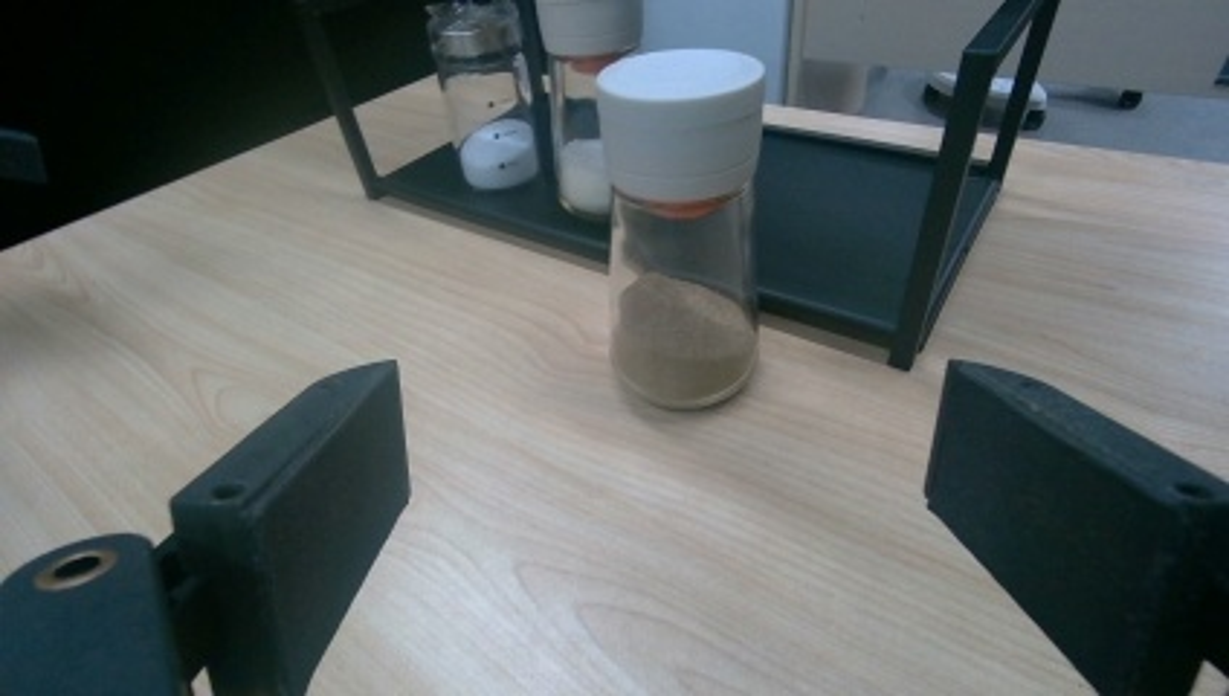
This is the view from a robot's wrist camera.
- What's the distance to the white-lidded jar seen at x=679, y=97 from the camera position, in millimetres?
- Roughly 197 millimetres from the viewpoint.
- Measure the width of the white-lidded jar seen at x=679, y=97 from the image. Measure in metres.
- Something like 0.053 metres.
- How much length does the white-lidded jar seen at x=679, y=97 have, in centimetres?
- Maybe 14.2 centimetres.
